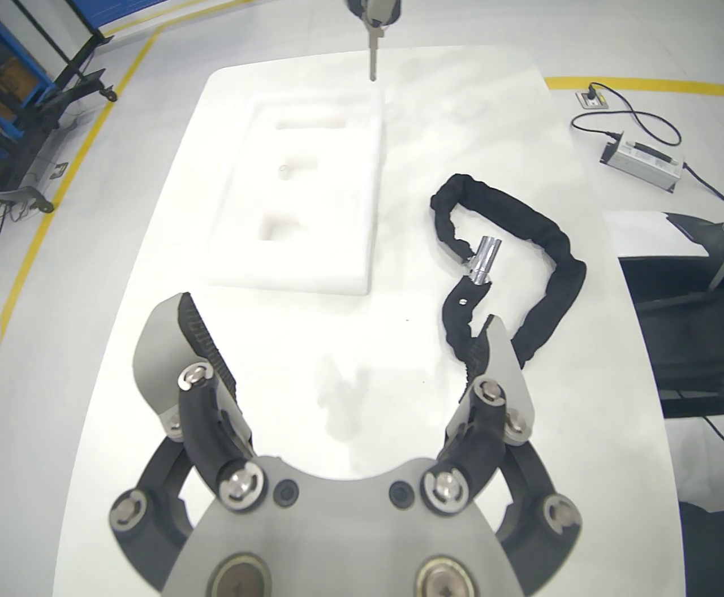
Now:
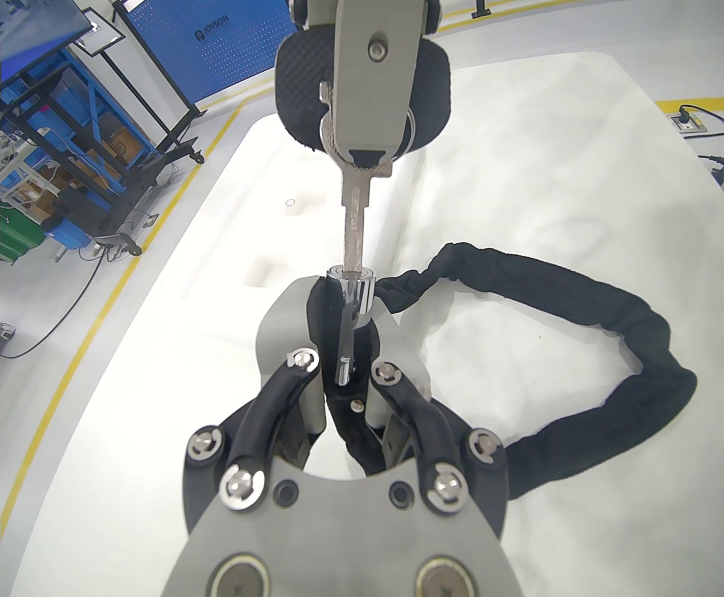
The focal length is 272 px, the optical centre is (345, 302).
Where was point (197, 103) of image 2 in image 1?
[101, 27]
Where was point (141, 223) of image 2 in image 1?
[47, 174]
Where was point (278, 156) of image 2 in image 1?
[259, 119]
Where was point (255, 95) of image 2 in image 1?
[174, 21]
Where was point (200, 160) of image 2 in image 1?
[112, 97]
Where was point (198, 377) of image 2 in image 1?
[223, 314]
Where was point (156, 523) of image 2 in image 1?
hidden
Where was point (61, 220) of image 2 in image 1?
out of view
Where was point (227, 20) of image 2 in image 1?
out of view
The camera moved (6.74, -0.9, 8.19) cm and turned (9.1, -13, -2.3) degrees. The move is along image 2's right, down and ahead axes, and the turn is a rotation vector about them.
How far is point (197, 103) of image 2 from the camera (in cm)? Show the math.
Same point in image 1: (101, 27)
Lens distortion: too large to triangulate
Depth ≈ 290.9 cm
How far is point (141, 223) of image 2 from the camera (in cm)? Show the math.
Same point in image 1: (47, 174)
Lens distortion: too large to triangulate
Depth ≈ 196.4 cm
